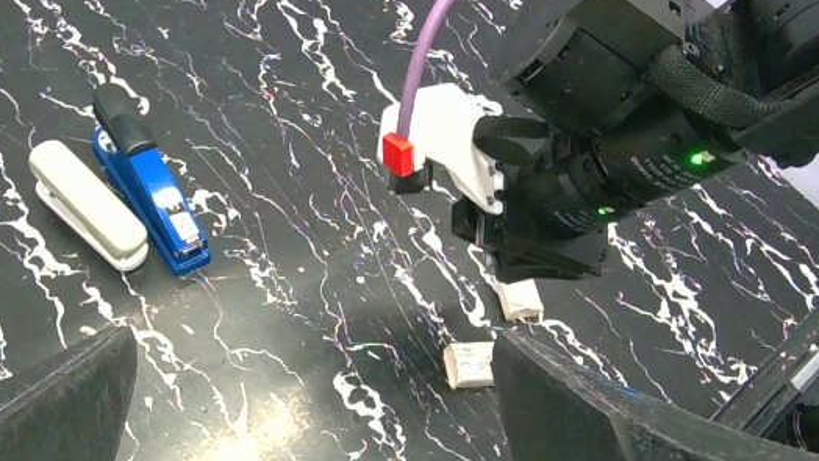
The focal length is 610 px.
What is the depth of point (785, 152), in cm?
24.9
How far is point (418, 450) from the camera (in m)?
0.44
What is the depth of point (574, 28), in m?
0.25
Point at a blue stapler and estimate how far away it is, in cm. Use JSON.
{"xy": [130, 155], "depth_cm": 45.4}
